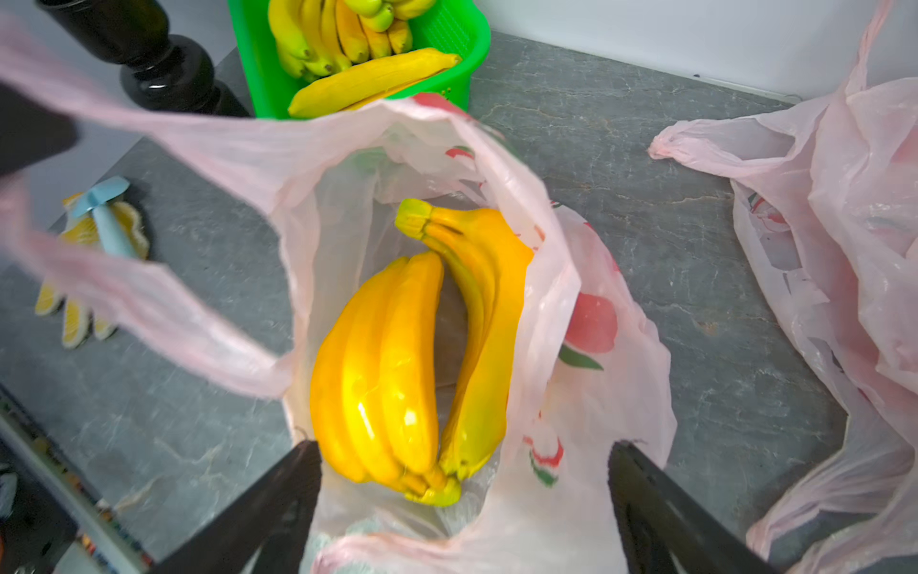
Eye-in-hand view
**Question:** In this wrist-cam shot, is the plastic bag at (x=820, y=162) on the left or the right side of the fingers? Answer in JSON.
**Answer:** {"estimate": "right"}

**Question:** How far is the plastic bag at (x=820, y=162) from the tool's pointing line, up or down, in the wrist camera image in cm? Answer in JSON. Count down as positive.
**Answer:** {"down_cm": -5}

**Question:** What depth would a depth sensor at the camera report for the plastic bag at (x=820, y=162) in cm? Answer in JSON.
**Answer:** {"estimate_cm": 29}

